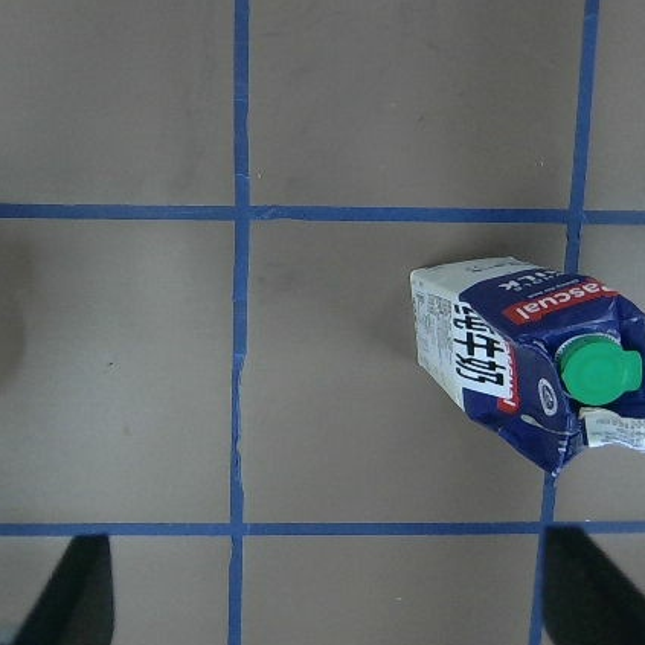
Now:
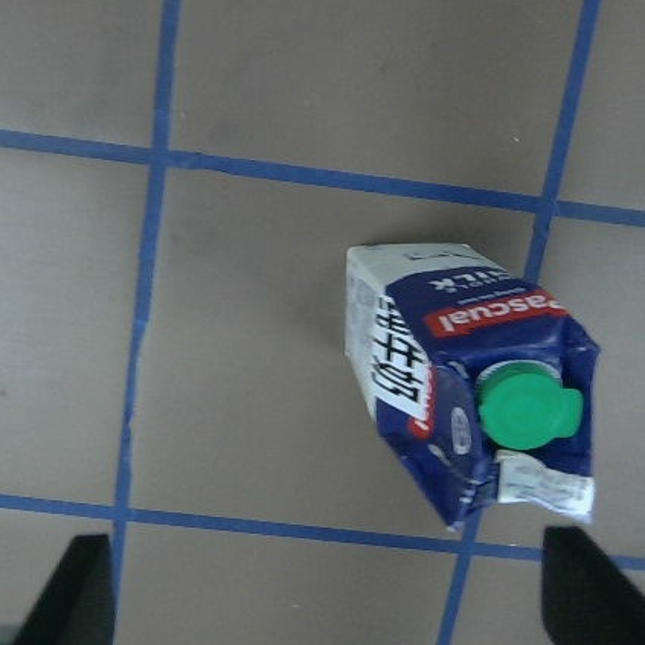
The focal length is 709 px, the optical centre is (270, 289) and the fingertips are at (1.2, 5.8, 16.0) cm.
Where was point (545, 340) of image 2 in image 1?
[604, 316]
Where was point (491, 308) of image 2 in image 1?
[556, 297]
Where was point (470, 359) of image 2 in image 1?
[548, 337]
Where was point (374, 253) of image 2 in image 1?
[437, 272]
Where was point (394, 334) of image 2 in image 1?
[473, 332]
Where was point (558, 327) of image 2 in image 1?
[613, 305]
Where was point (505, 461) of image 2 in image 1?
[587, 417]
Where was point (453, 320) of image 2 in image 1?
[528, 310]
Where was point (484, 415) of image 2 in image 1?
[566, 380]
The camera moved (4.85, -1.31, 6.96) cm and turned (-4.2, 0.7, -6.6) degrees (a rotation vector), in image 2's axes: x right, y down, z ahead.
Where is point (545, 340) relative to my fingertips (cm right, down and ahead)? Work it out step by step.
Same point in image 1: (604, 316)
Lens distortion: small
With the camera's turn undone = (604, 316) rotated by (4.2, -0.7, 6.6) degrees = (591, 302)
Disparity in x = 591 - 545 = 46 px
Pixels from centre = 591 - 270 = 321 px
Depth = (focal length × move right - pixels from centre × move ahead) / disparity = (709 × 4.85 - 321 × 6.96) / 46 = (3438.65 - 2234.16) / 46 = 1204.49 / 46 = 26.2 cm
Right of the camera = (x - centre x) × depth / focal length = (545 - 270) × 26.2 / 709 = 10.2 cm
Down from the camera = (y - centre y) × depth / focal length = (340 - 289) × 26.2 / 709 = 1.9 cm
From the fingertips = (right, down, depth) - fingertips = (10.2, 1.9, 26.2) - (1.2, 5.8, 16.0) = (9.0, -3.9, 10.2) cm
Is that point where the fingertips would close? no
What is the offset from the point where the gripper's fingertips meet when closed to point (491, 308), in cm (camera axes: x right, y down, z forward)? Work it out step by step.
Same point in image 1: (556, 297)
Lens distortion: small
With the camera's turn undone = (556, 297) rotated by (4.2, -0.7, 6.6) degrees = (546, 277)
Disparity in x = 546 - 491 = 55 px
Pixels from centre = 546 - 270 = 276 px
Depth = (focal length × move right - pixels from centre × move ahead) / disparity = (709 × 4.85 - 276 × 6.96) / 55 = (3438.65 - 1920.96) / 55 = 1517.69 / 55 = 27.6 cm
Right of the camera = (x - centre x) × depth / focal length = (491 - 270) × 27.6 / 709 = 8.6 cm
Down from the camera = (y - centre y) × depth / focal length = (308 - 289) × 27.6 / 709 = 0.7 cm
From the fingertips = (right, down, depth) - fingertips = (8.6, 0.7, 27.6) - (1.2, 5.8, 16.0) = (7.4, -5.1, 11.6) cm
Is that point where the fingertips would close? no
